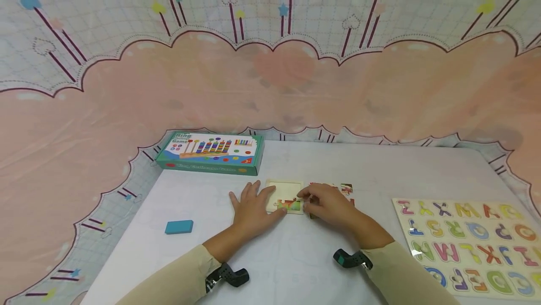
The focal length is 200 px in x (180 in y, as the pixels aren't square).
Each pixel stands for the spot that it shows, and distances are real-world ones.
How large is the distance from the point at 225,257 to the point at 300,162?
0.355m

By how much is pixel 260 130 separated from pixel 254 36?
1.042 ft

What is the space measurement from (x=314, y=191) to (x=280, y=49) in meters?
0.364

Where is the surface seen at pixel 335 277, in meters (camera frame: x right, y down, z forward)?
(0.123, 0.287, 0.422)

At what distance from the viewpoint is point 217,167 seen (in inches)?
23.54

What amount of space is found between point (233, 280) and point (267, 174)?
304 millimetres

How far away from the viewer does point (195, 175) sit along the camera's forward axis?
63.6cm

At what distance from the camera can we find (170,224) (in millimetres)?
501

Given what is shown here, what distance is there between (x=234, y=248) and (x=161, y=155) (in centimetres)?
39.4

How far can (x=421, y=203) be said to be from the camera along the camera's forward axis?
0.520 m

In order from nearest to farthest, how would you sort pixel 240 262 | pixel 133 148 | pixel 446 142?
pixel 240 262 < pixel 133 148 < pixel 446 142

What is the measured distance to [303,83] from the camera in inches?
20.21

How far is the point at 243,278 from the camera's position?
1.314 feet

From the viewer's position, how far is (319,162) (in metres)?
0.636

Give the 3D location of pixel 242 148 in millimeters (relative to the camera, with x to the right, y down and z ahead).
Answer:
(-104, -13, 627)

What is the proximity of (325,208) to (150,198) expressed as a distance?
47.8 cm

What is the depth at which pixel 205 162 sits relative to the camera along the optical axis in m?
0.596

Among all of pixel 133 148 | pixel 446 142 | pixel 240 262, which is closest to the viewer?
pixel 240 262

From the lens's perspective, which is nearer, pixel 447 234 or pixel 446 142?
pixel 447 234

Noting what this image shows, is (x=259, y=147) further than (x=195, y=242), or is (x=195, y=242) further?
(x=259, y=147)

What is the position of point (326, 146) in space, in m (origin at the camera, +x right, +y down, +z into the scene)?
(0.172, -0.025, 0.691)

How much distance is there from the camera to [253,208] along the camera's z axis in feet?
1.578

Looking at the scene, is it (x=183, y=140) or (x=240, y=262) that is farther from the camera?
(x=183, y=140)
